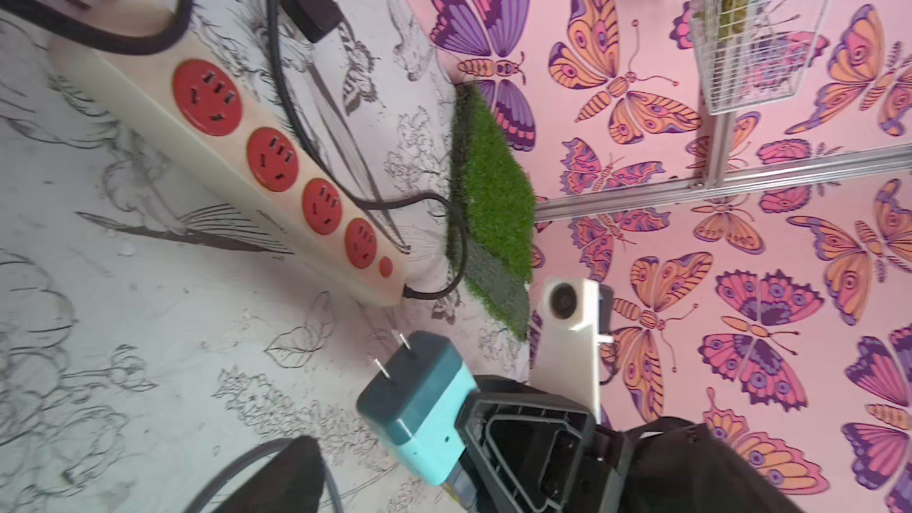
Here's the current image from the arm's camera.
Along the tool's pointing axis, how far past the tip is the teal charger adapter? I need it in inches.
2 inches
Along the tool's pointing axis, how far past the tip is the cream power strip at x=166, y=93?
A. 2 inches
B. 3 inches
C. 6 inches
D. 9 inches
C
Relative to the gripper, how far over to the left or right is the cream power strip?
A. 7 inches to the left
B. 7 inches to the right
A
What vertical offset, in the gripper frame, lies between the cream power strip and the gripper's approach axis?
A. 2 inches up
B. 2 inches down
A
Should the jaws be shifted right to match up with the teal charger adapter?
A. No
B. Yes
A
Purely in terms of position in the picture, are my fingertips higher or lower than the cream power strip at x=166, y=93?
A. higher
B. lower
B
